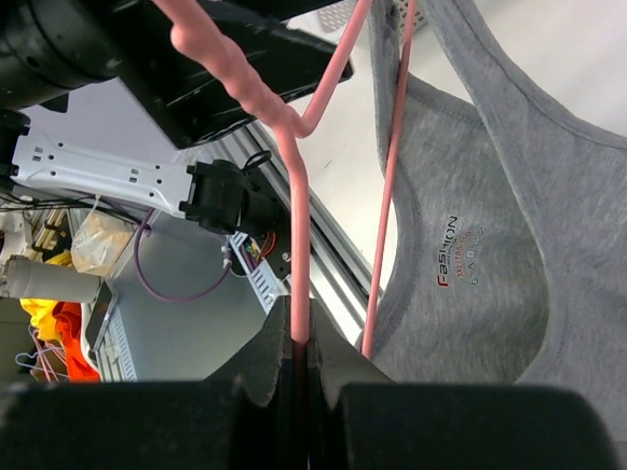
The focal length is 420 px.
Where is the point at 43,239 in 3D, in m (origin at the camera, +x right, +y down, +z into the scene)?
(-0.816, 0.014, 1.251)

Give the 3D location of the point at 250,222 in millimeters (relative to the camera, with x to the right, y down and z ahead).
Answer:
(-87, -17, 587)

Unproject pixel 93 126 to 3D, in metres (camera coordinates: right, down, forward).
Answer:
(-0.384, -0.189, 0.730)

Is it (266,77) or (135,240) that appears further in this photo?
(135,240)

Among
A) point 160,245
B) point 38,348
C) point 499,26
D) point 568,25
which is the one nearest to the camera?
point 568,25

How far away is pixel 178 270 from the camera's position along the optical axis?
0.77 metres

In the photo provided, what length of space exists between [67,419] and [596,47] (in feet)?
1.68

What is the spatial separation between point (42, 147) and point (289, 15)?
369mm

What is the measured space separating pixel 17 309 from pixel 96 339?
8.451ft

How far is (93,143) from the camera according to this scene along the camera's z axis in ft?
2.47

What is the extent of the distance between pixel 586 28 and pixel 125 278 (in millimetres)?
871

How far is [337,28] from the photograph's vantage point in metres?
0.54

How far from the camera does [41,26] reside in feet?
0.63

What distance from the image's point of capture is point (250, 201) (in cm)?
57.8

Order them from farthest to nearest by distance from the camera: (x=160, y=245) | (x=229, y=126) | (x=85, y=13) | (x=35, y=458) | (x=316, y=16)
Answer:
(x=160, y=245), (x=316, y=16), (x=229, y=126), (x=85, y=13), (x=35, y=458)

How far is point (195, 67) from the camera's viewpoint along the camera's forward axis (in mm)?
183

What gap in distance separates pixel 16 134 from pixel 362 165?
0.41 meters

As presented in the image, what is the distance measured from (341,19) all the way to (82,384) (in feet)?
1.99

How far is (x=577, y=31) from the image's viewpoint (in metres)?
0.42

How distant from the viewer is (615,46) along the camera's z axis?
1.310 feet

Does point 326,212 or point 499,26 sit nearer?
point 499,26

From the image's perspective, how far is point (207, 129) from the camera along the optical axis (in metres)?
0.20
